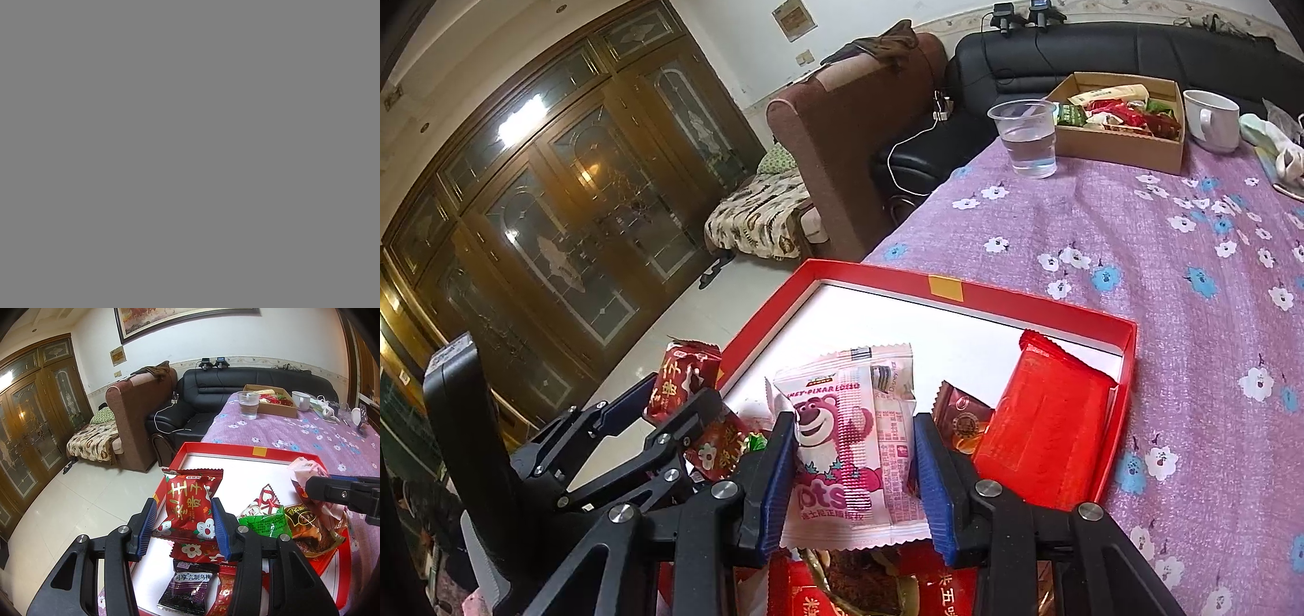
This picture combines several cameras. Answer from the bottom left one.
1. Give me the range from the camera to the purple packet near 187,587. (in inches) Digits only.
3.7
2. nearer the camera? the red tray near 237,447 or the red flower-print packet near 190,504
red flower-print packet
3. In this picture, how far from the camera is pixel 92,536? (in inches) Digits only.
38.1
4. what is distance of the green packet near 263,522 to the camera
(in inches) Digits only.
4.0
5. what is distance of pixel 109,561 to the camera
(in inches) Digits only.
1.9
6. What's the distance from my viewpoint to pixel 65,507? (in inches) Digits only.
50.5
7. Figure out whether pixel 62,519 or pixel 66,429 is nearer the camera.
pixel 62,519
